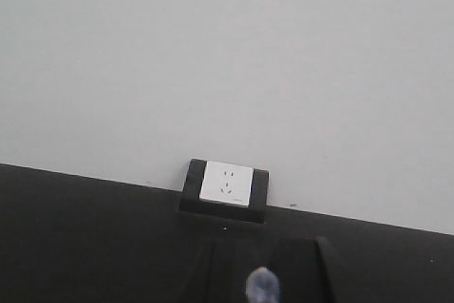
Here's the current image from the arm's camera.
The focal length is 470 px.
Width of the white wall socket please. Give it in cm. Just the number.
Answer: 8.4
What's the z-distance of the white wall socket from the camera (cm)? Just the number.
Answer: 83.3
